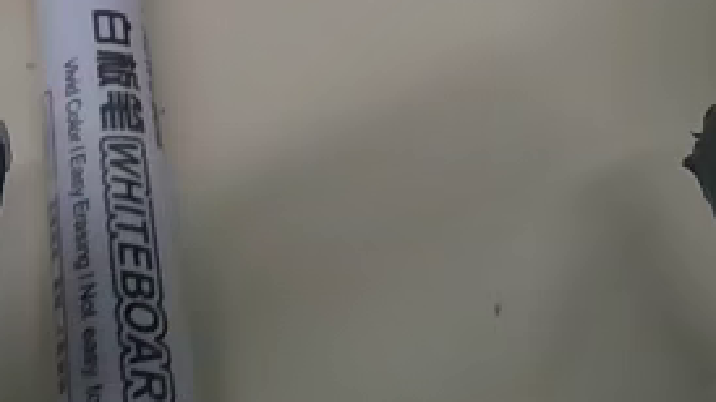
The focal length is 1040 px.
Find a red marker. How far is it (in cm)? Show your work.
Position in the image: (100, 298)
Endpoints: (52, 241), (172, 233)
Size in the image = √((172 - 52)² + (241 - 233)²) = 120 px
Real size ≈ 1.3 cm
Depth = focal length · real size / size in the image = 1040 · 1.3 / 120 = 11.3 cm
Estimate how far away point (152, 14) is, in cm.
14.3
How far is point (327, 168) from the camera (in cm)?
12.9
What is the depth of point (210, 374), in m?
0.115
